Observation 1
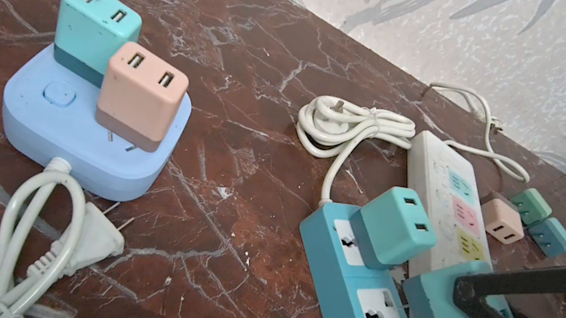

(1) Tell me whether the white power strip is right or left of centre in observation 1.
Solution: right
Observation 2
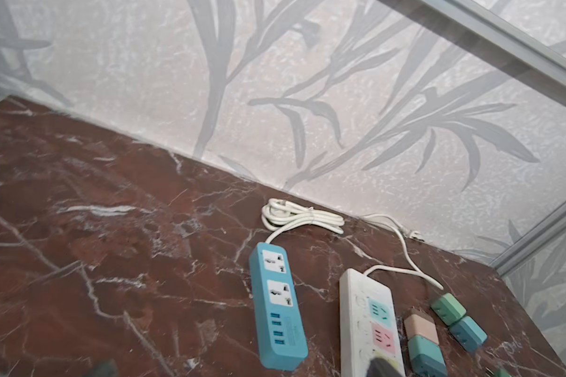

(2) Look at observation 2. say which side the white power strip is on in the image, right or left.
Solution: right
